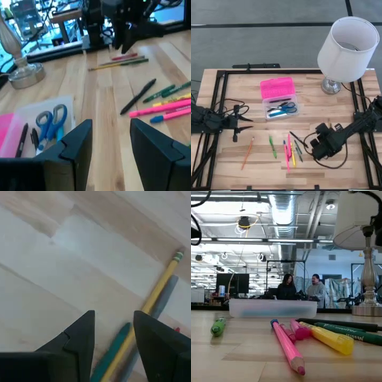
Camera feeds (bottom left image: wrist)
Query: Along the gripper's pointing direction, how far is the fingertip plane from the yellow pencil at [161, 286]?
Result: Around 3.0 inches forward.
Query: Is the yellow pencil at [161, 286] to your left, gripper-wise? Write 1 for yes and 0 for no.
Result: 0
